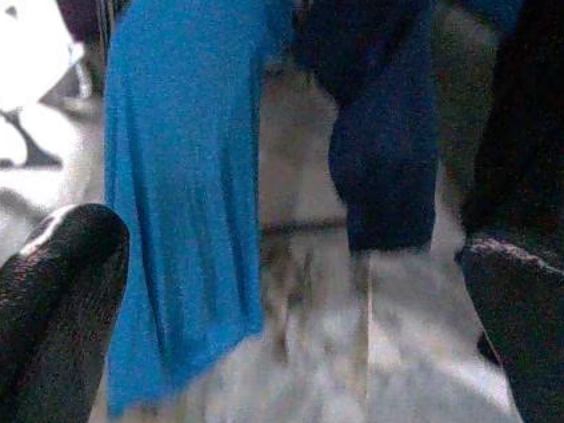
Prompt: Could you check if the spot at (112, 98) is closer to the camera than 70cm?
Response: yes

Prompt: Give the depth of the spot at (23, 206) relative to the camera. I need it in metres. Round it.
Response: Roughly 1.14m from the viewpoint.

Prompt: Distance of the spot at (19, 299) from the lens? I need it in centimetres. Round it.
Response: 7cm, roughly.

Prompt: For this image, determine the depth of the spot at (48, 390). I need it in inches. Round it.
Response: Looks like 3in.

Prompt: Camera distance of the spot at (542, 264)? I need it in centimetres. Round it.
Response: Roughly 8cm from the viewpoint.

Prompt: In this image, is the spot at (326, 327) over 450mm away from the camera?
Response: yes

